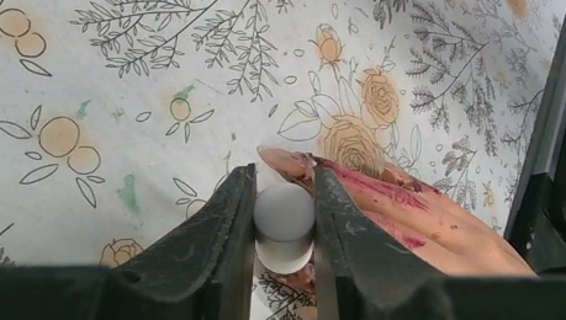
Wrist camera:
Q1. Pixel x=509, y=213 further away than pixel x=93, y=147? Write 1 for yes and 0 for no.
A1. 1

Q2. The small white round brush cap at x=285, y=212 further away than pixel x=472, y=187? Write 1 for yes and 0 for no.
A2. 0

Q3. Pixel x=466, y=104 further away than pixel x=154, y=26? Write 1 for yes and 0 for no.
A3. 1

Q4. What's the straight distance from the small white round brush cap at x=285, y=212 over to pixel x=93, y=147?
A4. about 7.1 cm

